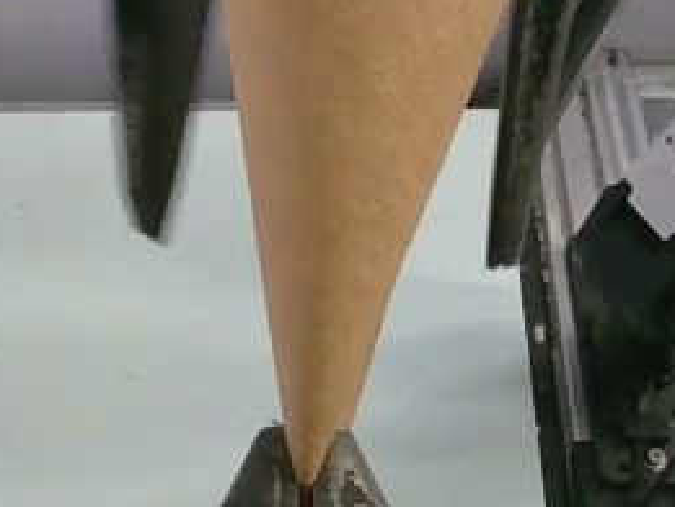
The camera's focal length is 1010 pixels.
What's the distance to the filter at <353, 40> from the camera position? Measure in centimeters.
12.7 cm or so.
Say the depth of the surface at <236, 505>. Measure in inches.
I'd say 4.3 in.
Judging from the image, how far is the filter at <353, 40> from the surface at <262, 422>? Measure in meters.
roughly 0.551 m
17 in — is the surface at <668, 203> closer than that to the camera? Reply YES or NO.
NO
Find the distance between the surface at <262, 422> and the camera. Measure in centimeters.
I'd estimate 65.8 cm.
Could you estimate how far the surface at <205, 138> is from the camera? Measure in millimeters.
I'd say 824 mm.
